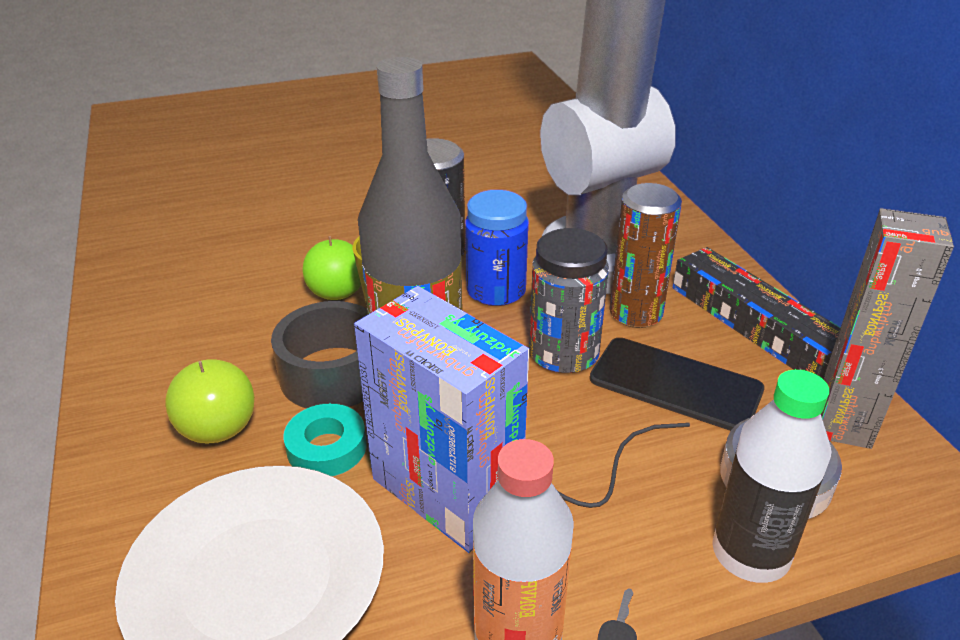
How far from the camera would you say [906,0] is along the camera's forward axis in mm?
887

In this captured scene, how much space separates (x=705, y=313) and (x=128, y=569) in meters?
0.562

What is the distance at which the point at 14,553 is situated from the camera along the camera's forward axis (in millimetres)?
1400

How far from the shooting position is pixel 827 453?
523mm

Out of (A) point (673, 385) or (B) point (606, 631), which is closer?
(B) point (606, 631)

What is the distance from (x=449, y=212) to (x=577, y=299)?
0.516ft

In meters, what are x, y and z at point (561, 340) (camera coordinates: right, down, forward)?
(0.071, 0.018, 0.730)

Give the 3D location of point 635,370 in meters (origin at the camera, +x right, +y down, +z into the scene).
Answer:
(0.140, 0.045, 0.750)

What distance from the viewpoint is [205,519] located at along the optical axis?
61.6 cm

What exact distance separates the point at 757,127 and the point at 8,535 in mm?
1385

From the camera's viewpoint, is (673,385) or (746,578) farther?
(673,385)

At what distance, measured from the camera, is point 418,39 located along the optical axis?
3.387 metres

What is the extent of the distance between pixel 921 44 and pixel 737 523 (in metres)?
0.607

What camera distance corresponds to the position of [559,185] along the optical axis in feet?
2.690

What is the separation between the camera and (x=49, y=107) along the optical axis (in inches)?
112.65

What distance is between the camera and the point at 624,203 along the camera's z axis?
0.746 metres

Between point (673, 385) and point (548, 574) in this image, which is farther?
point (673, 385)
